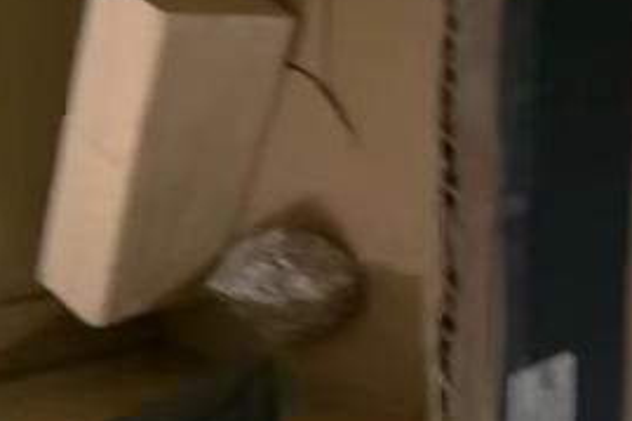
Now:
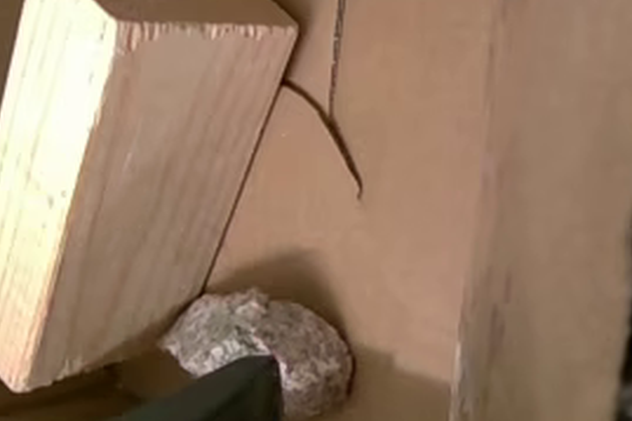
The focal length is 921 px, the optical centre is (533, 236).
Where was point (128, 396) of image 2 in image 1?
[175, 348]
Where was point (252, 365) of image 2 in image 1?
on the gripper
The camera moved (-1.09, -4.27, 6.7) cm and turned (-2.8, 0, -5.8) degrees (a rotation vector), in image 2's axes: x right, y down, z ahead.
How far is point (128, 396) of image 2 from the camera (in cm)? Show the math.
Same point in image 1: (175, 348)
Lens distortion: small
With the camera's turn undone = (175, 348) rotated by (2.8, 0, 5.8) degrees = (169, 266)
Parallax in y = 266 - 396 = -130 px
Pixels from centre = 266 - 236 = 30 px
Depth = (focal length · move down - pixels from centre · move ahead) / parallax = (921 · (-4.27) - 30 · 6.7) / (-130) = (-3932.67 - 201) / (-130) = -4133.67 / (-130) = 31.8 cm
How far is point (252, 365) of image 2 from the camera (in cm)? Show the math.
Same point in image 1: it moves with the camera, so can't triangulate
Depth ≈ 10.2 cm
